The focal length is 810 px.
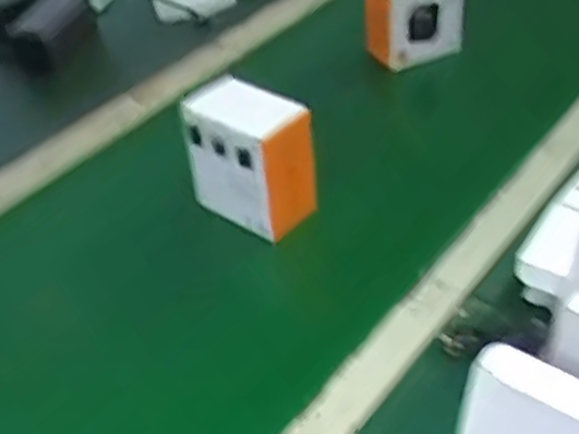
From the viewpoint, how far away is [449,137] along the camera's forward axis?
1.112 meters

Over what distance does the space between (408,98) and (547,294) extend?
1.634 ft

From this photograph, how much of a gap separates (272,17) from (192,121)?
382mm

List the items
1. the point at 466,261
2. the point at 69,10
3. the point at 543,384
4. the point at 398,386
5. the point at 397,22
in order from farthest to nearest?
the point at 69,10 > the point at 397,22 > the point at 466,261 > the point at 398,386 > the point at 543,384

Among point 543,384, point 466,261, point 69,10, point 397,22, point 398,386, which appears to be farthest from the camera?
point 69,10

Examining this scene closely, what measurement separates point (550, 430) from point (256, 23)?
2.616ft

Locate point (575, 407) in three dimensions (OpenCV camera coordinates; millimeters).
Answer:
(133, 88, 372)

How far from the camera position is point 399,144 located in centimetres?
112.4

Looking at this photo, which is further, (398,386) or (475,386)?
(398,386)

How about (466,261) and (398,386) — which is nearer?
(398,386)

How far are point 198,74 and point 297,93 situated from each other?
200 mm

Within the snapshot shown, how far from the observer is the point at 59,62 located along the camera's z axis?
1.024 metres

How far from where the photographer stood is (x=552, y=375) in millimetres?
383

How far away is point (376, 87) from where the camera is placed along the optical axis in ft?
3.454

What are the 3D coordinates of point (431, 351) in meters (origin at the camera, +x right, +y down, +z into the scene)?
(0.108, 0.103, 0.616)

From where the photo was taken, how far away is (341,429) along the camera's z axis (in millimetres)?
565

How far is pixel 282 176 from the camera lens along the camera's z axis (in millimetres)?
729

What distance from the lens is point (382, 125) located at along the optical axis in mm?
1106

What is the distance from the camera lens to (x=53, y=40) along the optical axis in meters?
1.014

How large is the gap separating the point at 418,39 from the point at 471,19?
169.5 cm

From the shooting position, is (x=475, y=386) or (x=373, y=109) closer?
(x=475, y=386)

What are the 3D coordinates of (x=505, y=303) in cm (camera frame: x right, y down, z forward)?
(17.2, 6.9, 63.9)

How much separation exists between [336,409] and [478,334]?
12.3 cm
